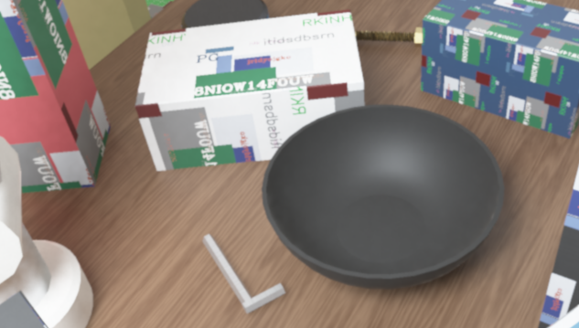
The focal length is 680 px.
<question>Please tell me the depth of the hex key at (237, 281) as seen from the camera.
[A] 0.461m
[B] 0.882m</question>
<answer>[A] 0.461m</answer>
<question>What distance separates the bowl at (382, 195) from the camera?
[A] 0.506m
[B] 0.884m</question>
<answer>[A] 0.506m</answer>
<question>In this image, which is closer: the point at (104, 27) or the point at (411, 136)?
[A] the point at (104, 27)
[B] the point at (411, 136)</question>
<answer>[B] the point at (411, 136)</answer>
